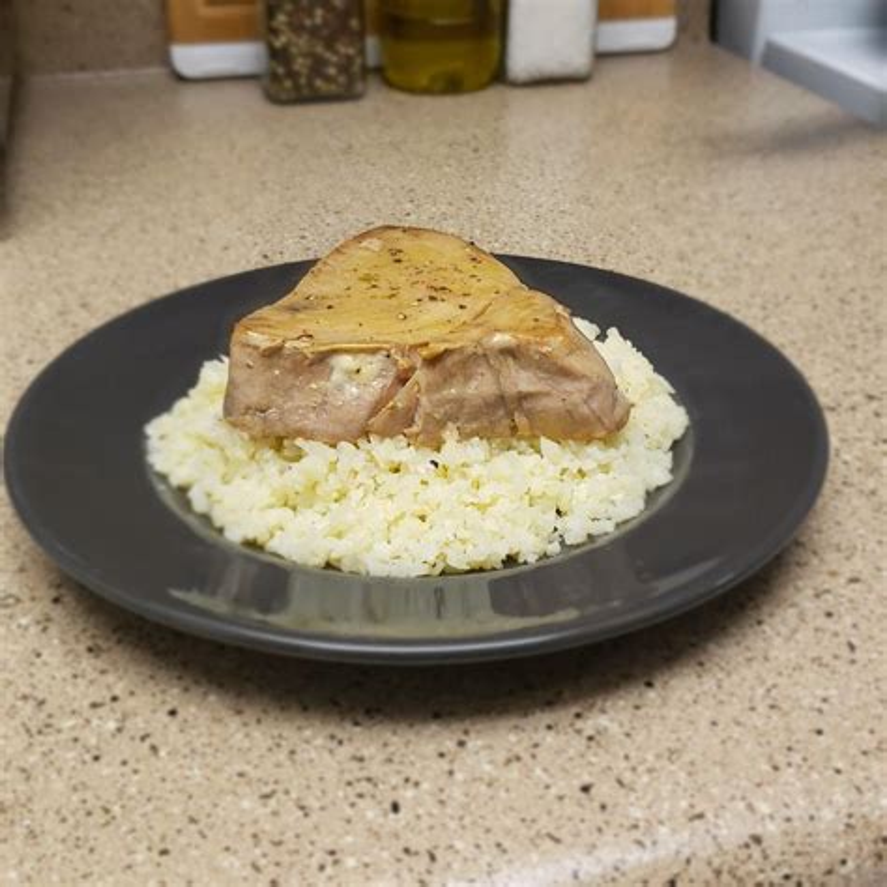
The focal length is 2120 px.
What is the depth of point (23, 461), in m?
0.689
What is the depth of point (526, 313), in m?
0.699
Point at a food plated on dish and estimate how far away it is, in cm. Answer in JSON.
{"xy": [418, 416], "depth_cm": 68.0}
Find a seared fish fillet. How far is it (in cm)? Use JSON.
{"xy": [416, 352], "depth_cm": 68.0}
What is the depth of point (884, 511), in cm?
72.7
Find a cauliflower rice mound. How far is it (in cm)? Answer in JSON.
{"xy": [418, 481], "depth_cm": 66.9}
